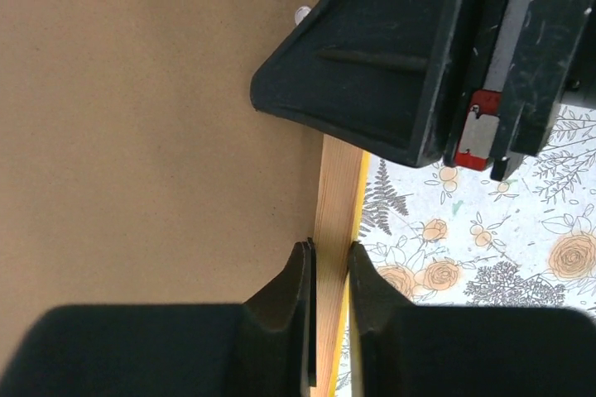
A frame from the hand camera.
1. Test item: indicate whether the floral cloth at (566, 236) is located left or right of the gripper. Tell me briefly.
Should be right.
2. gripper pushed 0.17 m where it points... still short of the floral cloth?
no
